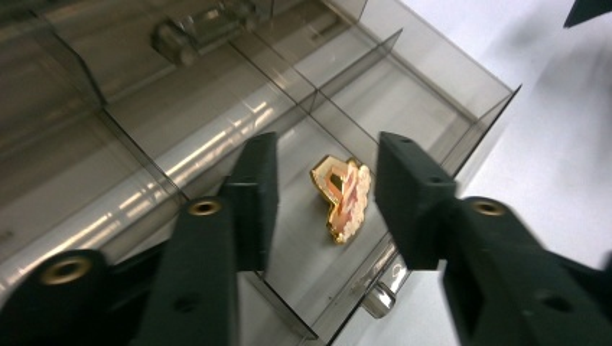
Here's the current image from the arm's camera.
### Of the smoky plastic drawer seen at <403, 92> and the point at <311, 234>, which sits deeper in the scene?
The smoky plastic drawer seen at <403, 92>

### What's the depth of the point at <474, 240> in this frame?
64 millimeters

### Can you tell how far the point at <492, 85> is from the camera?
199 millimeters

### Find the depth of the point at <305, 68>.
170 millimeters

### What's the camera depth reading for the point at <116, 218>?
116 millimeters

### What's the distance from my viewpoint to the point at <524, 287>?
51 millimeters

